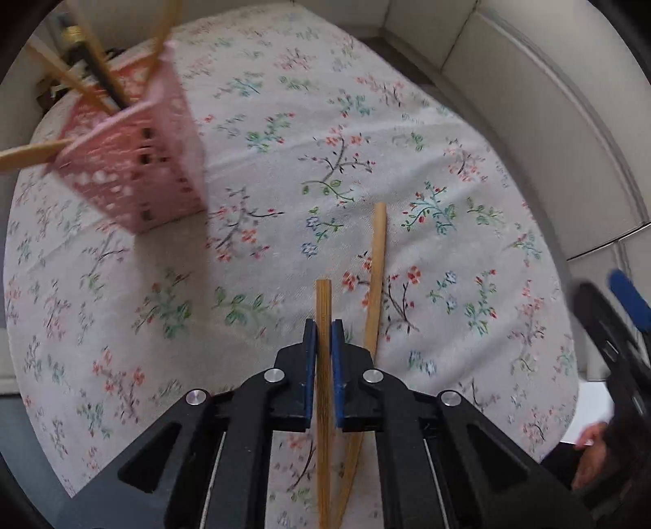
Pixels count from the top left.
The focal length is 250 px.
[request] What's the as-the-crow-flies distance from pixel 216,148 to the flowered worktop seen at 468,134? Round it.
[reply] 20 centimetres
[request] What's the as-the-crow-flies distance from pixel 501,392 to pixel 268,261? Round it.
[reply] 17 centimetres
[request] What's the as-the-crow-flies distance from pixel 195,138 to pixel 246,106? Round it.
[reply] 6 centimetres
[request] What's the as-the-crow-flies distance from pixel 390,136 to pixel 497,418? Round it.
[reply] 21 centimetres
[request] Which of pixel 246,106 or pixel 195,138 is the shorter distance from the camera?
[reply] Pixel 195,138
